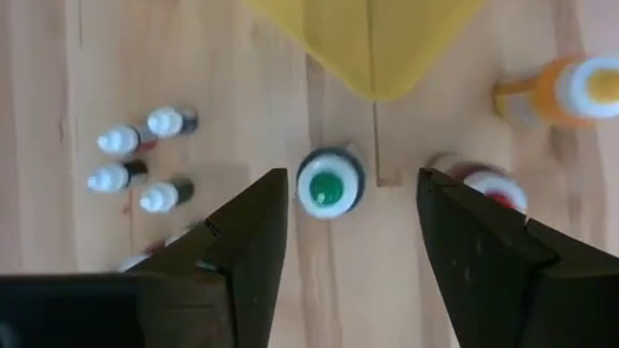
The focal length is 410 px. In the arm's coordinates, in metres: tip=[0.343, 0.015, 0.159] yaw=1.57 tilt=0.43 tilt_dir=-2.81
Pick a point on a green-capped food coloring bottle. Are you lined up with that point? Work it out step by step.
Green-capped food coloring bottle: at (327, 185)
Spot straight below the gripper: (374, 159)
Error right in the picture ≈ -0.018 m
Error up in the picture ≈ -0.006 m
Picture right, in the arm's axes = (cos(yaw), sin(yaw)) = (cos(1.57), sin(1.57)) = (0.001, 1.000)
Picture up, in the arm's axes = (-sin(yaw), cos(yaw)) = (-1.000, 0.001)
Move = error right × picture right + error up × picture up = -0.018 × (0.001, 1.000) + (-0.006) × (-1.000, 0.001) = (0.006, -0.018) m
New position = tip + move = (0.343, 0.015) + (0.006, -0.018) = (0.349, -0.003) m
Distance to move = √(0.006² + (-0.018)²) = 0.019 m
Lined up (within 0.02 m)? 0.019 < 0.02, so yes
